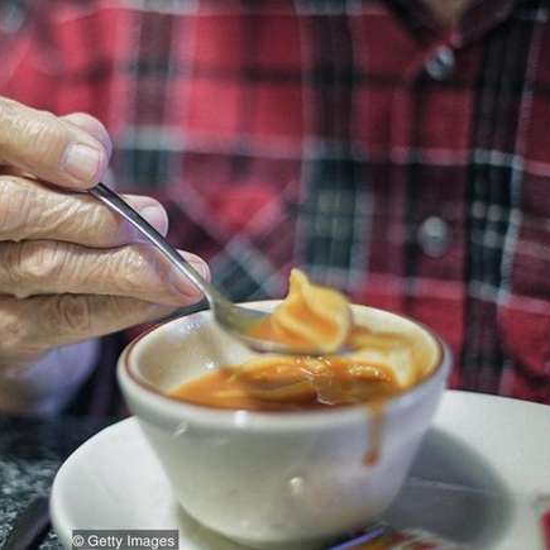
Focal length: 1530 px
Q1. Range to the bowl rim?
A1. 47.4 centimetres

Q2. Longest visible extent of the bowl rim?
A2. 10.0 centimetres

